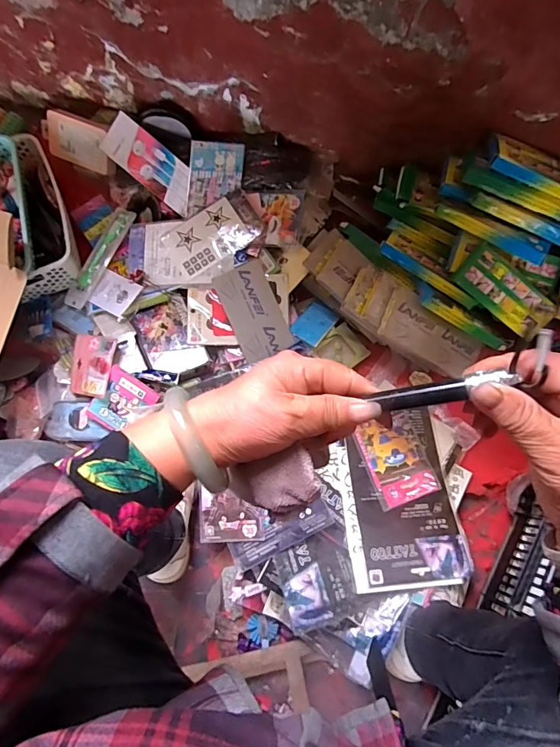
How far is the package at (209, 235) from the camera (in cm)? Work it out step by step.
Edge pixels: (143, 270), (262, 225)
True size: about 22.6 cm
Size in the image = sqrt((262 - 143)^2 + (270 - 225)^2) = 127 px
Focal length: about 430 px
Depth = focal length * true size / size in the image = 430 * 22.6 / 127 = 76.5 cm
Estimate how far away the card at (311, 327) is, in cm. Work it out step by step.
Edge pixels: (329, 309), (298, 342)
True size: about 8.2 cm
Size in the image = sqrt((329 - 298)^2 + (342 - 309)^2) = 45 px
Depth = focal length * true size / size in the image = 430 * 8.2 / 45 = 78.4 cm
